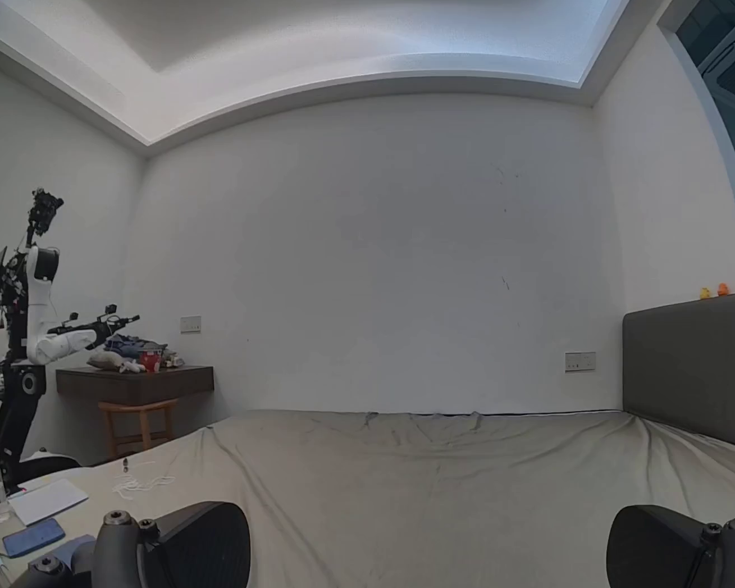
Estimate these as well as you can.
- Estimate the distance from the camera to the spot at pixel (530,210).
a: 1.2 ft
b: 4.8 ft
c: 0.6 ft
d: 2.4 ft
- b: 4.8 ft
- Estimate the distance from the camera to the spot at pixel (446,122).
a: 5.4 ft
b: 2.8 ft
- a: 5.4 ft
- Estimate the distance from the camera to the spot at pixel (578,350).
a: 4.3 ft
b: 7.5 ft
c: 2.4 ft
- a: 4.3 ft
